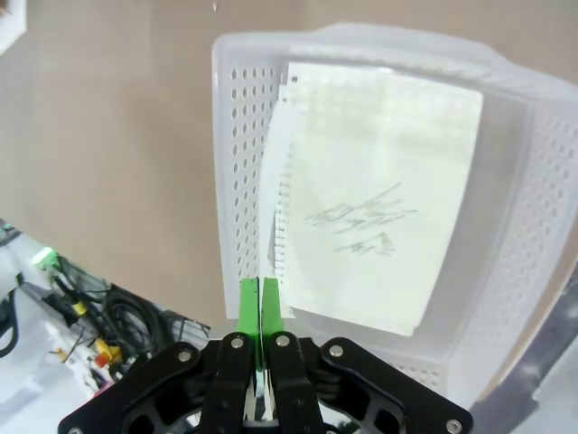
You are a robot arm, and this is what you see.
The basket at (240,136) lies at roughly 20.3 cm from the camera.
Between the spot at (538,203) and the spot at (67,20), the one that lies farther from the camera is the spot at (67,20).
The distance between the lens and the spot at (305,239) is 28.3 cm.
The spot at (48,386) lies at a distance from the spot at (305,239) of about 92.7 cm.
